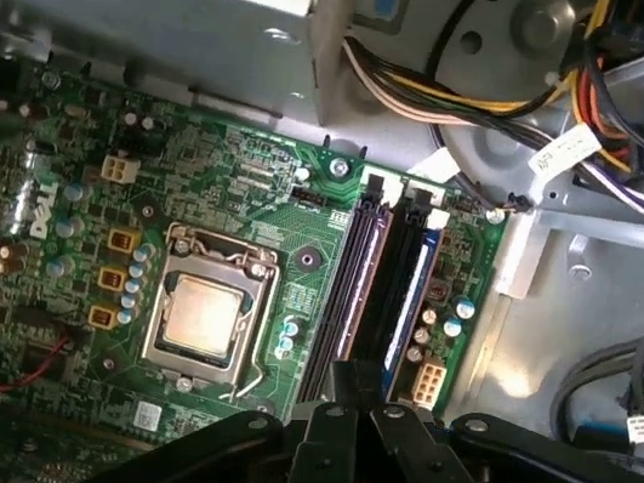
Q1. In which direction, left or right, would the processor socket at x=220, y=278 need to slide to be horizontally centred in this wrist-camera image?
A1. right

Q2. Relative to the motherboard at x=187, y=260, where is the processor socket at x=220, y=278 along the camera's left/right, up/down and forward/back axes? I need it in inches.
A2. 0.6 inches to the right; 0.3 inches down; 0.0 inches forward

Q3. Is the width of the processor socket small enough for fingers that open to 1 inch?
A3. nope

